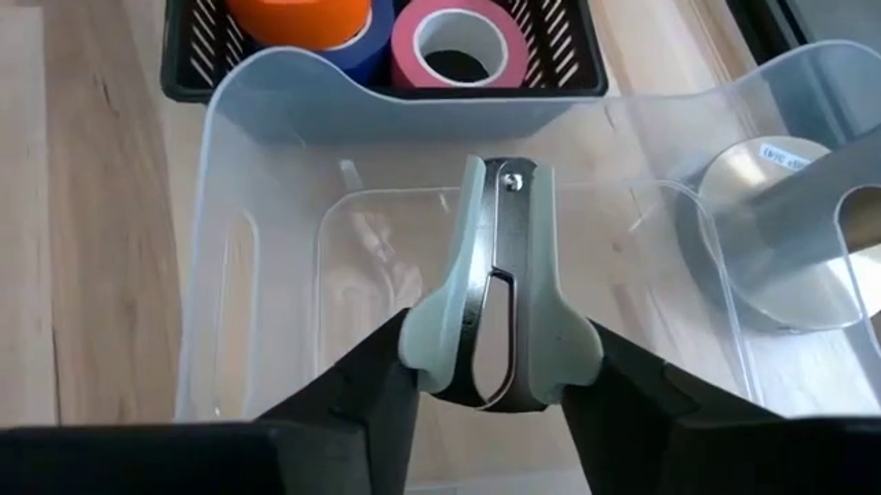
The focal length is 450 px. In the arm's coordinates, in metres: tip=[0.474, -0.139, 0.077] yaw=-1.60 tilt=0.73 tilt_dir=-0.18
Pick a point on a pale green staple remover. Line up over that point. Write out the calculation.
Pale green staple remover: at (499, 297)
Spot straight below the gripper: (493, 322)
Offset right in the image ≈ -0.003 m
Offset up in the image ≈ 0.002 m
Image right, in the arm's axes = (cos(yaw), sin(yaw)) = (cos(-1.60), sin(-1.60)) = (-0.029, -1.000)
Image up, in the arm's axes = (-sin(yaw), cos(yaw)) = (1.000, -0.029)
Move = offset right × image right + offset up × image up = -0.003 × (-0.029, -1.000) + 0.002 × (1.000, -0.029) = (0.002, 0.003) m
Target = tip + move = (0.474, -0.139) + (0.002, 0.003) = (0.476, -0.136) m
Length of the move = √(0.002² + 0.003²) = 0.004 m
Lined up to begin with (within 0.02 m)? 0.004 < 0.02, so yes
